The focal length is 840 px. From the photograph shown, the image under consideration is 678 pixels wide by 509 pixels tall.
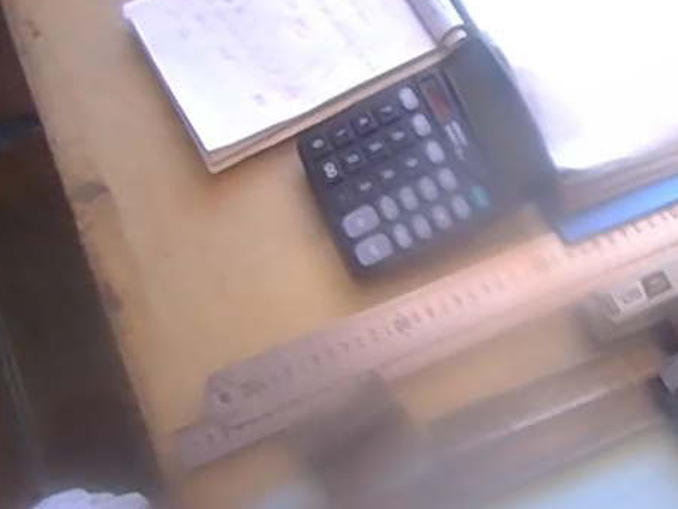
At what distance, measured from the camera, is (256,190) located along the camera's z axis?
1.981 ft

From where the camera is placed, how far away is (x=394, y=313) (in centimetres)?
55.2

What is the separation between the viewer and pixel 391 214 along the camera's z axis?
568mm

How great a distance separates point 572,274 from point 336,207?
0.536 feet

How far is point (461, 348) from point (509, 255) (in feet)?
0.24

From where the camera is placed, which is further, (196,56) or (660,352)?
(196,56)

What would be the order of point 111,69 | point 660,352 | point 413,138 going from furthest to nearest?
1. point 111,69
2. point 413,138
3. point 660,352

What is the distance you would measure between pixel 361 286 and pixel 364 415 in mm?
87

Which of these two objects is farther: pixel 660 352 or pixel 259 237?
pixel 259 237

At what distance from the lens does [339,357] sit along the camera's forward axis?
54.9cm

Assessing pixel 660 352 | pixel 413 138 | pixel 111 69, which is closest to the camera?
pixel 660 352

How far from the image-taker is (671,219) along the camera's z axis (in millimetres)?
557

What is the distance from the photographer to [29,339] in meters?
1.45

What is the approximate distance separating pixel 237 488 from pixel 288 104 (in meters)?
0.27

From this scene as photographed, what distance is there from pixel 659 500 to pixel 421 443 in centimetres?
15.6

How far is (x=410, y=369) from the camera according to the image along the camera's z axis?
54.3 centimetres

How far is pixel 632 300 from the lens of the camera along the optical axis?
1.647 feet

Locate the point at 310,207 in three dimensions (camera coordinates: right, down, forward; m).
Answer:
(-0.017, -0.030, 0.590)

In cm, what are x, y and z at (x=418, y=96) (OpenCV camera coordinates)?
(5.6, -10.4, 58.7)

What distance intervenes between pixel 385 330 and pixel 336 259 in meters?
0.06

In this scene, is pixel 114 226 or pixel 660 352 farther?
pixel 114 226

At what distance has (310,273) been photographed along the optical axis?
1.888 feet

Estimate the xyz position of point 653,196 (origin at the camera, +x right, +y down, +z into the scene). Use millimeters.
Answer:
(212, -37, 560)
